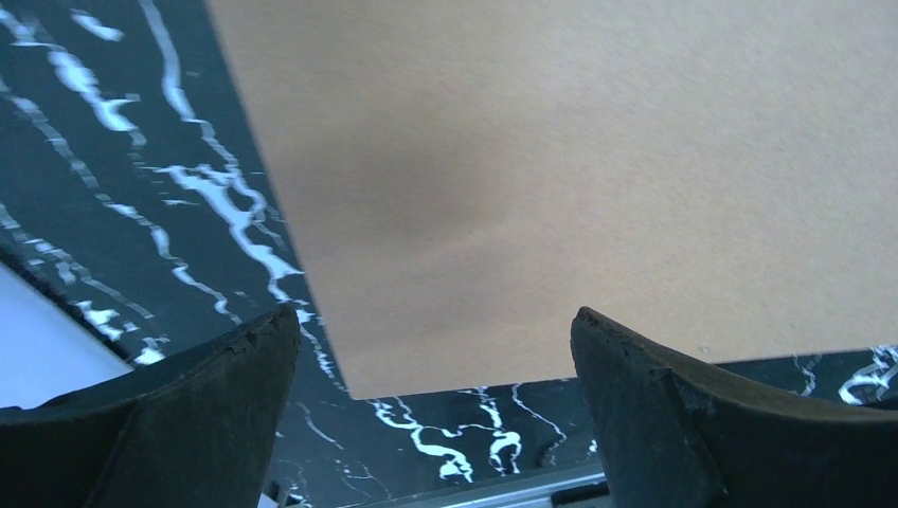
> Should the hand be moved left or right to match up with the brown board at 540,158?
Right!
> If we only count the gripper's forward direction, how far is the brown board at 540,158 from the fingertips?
I'd say 6.0 cm.
